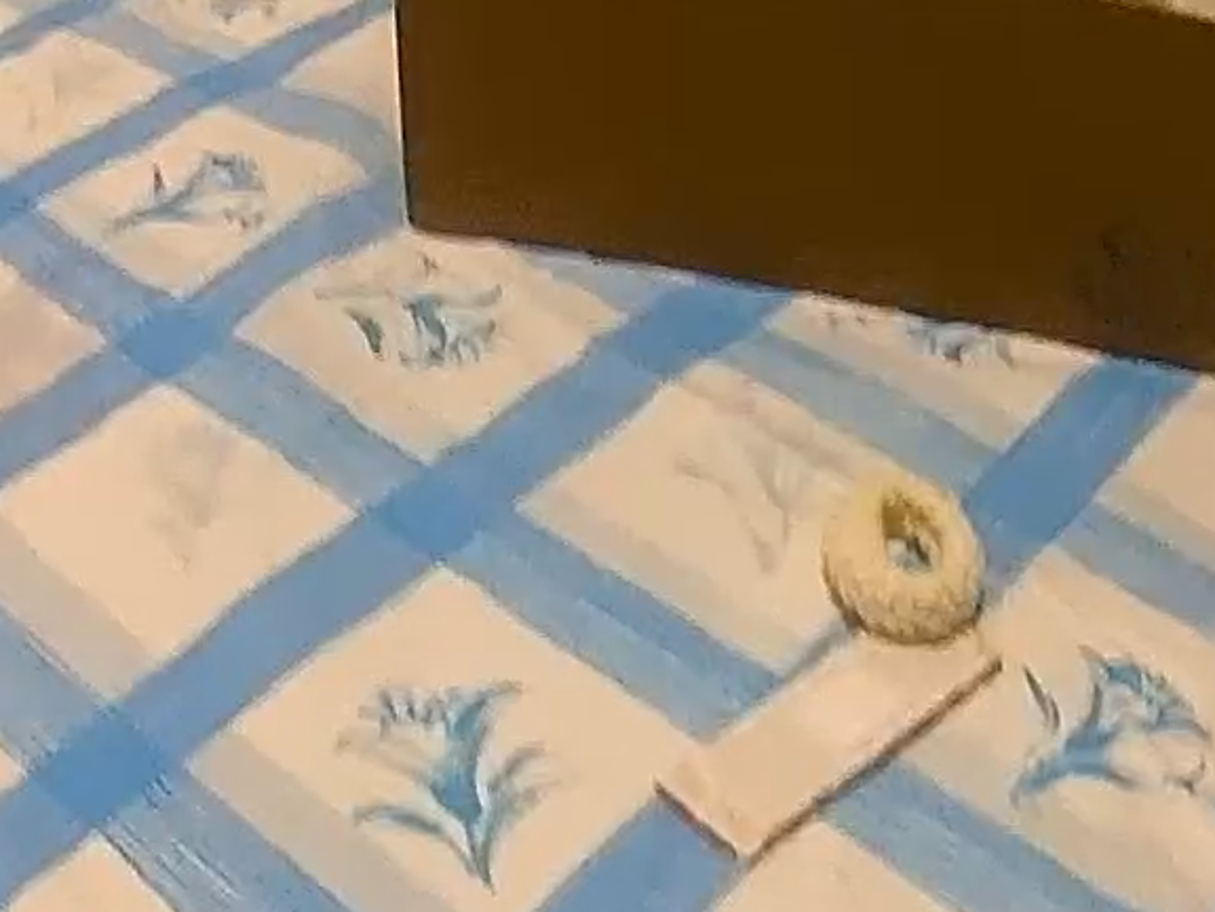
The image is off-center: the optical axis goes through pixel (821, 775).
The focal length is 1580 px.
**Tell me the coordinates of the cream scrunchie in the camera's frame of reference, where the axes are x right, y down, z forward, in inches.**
1.5, -1.4, 16.0

